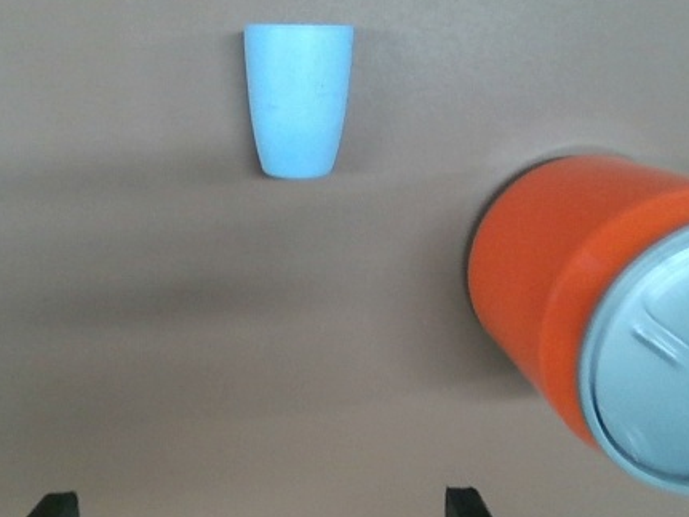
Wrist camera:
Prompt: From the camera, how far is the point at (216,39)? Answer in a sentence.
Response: The image puts the point at (216,39) at a depth of 0.451 meters.

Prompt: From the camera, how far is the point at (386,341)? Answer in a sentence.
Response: The image puts the point at (386,341) at a depth of 0.527 meters.

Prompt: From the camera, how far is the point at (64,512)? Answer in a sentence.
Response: The image puts the point at (64,512) at a depth of 0.145 meters.

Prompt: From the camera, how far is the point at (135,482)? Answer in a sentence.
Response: The image puts the point at (135,482) at a depth of 0.547 meters.

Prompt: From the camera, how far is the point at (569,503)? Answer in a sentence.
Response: The image puts the point at (569,503) at a depth of 0.585 meters.

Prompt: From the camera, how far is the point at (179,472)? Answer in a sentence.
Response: The image puts the point at (179,472) at a depth of 0.548 meters.

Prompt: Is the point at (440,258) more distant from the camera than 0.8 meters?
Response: no

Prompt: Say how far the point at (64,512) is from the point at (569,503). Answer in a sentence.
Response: The estimated distance from the point at (569,503) to the point at (64,512) is 0.547 meters.

